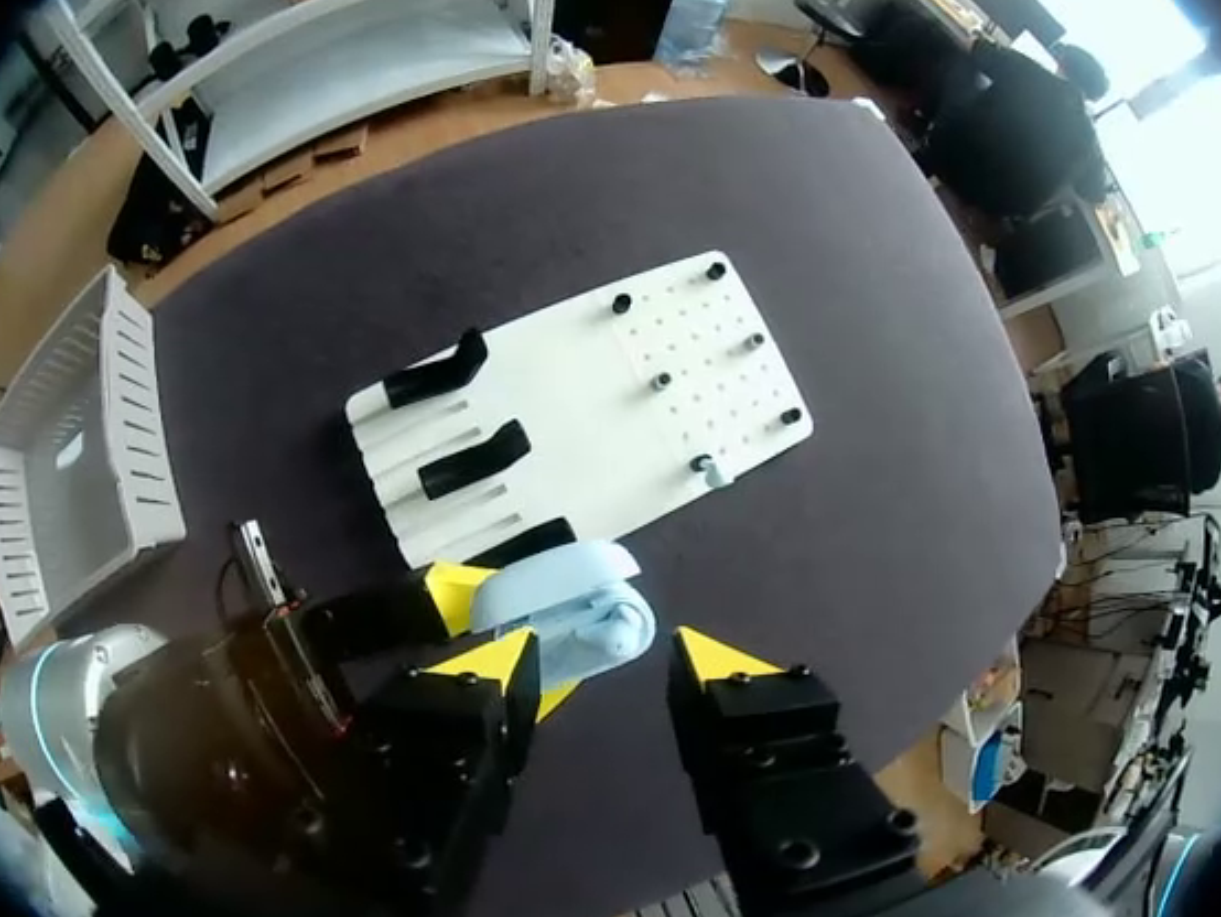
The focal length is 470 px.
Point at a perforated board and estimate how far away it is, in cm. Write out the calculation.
Location: (569, 371)
Opposite edges: (531, 315), (627, 533)
Size in the image = √((627 − 531)² + (533 − 315)²) = 238 px
Real size ≈ 15.8 cm
Depth = focal length × real size / size in the image = 470 × 15.8 / 238 = 31.2 cm
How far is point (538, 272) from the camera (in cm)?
31.0
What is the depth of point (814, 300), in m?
0.350
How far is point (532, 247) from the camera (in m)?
0.310
